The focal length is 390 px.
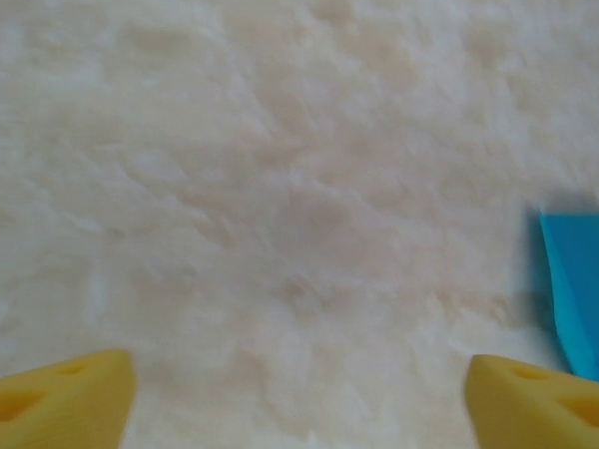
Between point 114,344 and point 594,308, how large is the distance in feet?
1.001

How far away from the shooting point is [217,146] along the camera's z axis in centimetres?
28.1

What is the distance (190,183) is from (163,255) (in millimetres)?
54

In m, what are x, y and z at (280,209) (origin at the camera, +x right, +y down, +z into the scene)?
(-0.013, -0.010, 0.267)

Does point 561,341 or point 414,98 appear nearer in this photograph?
point 561,341

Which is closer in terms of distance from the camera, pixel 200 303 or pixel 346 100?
pixel 200 303

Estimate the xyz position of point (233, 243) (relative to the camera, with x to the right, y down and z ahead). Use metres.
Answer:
(-0.043, 0.013, 0.257)

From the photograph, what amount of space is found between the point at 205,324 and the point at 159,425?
0.060 metres

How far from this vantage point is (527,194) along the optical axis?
0.285m

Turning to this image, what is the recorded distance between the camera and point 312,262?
25.6 cm

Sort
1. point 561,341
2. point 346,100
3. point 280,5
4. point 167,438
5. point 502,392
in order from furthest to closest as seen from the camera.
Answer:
point 280,5 → point 346,100 → point 561,341 → point 167,438 → point 502,392

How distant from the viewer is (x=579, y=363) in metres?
0.242

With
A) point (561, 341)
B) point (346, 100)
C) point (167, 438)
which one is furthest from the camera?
point (346, 100)

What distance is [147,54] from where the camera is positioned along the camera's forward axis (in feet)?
1.000

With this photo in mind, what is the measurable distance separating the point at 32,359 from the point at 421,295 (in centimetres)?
23.8

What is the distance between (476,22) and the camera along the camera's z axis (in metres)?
0.341

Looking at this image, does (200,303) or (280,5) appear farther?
(280,5)

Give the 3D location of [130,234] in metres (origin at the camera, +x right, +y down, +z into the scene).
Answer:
(-0.110, 0.007, 0.254)

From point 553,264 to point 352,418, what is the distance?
167 mm

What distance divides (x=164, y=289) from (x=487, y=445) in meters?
0.202

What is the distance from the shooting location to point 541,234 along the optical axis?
0.274 meters

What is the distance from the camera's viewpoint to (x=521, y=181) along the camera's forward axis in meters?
0.289

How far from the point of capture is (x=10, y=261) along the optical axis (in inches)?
9.52
